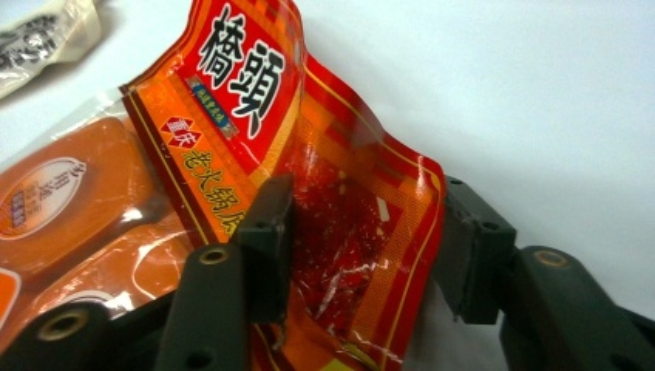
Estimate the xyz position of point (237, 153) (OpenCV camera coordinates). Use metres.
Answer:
(-0.034, -0.012, 0.129)

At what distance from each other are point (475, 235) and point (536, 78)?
9.2cm

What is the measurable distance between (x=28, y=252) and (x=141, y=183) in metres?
0.040

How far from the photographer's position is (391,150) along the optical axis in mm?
87

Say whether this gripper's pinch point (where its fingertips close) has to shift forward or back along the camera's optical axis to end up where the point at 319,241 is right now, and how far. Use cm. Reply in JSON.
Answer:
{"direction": "back", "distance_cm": 2.7}

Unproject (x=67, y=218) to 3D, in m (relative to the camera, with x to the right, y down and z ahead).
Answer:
(-0.091, 0.012, 0.116)

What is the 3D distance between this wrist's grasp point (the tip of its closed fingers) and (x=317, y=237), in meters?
0.030

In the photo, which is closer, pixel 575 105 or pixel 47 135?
pixel 575 105

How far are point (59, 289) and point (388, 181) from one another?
0.348 ft

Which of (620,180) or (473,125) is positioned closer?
(620,180)

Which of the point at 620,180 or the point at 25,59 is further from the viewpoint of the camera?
the point at 25,59

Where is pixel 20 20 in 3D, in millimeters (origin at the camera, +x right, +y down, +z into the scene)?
(-216, -116, 236)

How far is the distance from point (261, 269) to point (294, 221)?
17 millimetres

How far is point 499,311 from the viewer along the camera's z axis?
0.074m

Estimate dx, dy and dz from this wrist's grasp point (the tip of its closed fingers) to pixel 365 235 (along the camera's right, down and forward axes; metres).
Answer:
(0.001, 0.006, -0.030)

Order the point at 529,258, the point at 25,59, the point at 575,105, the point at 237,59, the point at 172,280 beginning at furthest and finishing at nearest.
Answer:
the point at 25,59, the point at 237,59, the point at 575,105, the point at 172,280, the point at 529,258

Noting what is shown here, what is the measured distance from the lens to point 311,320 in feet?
0.256

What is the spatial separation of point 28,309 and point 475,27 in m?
0.193

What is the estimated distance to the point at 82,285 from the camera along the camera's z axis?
104mm

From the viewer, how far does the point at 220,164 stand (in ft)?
0.414

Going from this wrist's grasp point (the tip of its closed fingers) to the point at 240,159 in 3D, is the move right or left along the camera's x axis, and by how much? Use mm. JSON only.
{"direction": "left", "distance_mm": 42}

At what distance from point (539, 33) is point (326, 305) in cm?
14.2

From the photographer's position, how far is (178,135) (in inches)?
5.42

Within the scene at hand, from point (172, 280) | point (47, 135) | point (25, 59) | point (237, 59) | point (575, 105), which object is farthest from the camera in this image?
point (25, 59)

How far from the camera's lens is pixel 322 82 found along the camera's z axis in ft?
0.271

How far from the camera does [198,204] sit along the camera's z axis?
0.115 metres

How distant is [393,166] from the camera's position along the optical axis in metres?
0.085
